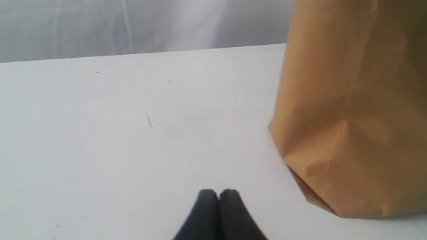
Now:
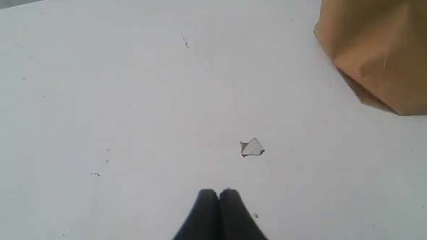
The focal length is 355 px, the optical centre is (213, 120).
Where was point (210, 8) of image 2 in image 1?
[176, 92]
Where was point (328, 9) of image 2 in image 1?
[281, 115]
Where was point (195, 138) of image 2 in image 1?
[148, 222]
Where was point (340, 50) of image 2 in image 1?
[289, 150]
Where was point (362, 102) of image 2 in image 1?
[307, 200]
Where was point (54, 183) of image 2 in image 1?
out of view
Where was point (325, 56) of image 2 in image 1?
[276, 152]
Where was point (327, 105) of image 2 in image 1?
[276, 199]
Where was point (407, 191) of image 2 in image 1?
out of view
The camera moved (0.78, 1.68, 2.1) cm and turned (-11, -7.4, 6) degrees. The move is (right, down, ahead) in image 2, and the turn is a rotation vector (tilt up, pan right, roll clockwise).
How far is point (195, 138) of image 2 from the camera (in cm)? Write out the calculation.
In image 1: (148, 222)
Lens distortion: small
Without the rotation = (148, 222) rotated by (11, 7.4, -6) degrees = (203, 154)
Parallax in y = 154 - 138 = 16 px
Pixels from centre = 154 - 120 = 34 px
Depth = (focal length * move down - pixels from centre * move ahead) / parallax = (355 * 1.68 - 34 * 2.1) / 16 = (596.4 - 71.4) / 16 = 525 / 16 = 32.8 cm
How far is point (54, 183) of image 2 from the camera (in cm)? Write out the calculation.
In image 1: out of view, so can't triangulate
Estimated depth ≈ 31.2 cm
